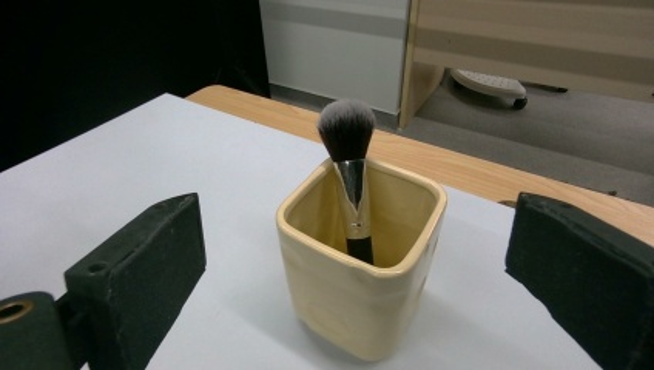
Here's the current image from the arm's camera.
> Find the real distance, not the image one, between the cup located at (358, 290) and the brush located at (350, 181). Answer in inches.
2.7 inches.
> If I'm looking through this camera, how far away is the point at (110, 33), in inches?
46.6 inches.
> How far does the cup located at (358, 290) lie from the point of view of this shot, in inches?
6.6 inches.
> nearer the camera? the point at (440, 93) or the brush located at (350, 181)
The brush located at (350, 181).
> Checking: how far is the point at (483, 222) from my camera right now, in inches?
12.6 inches.
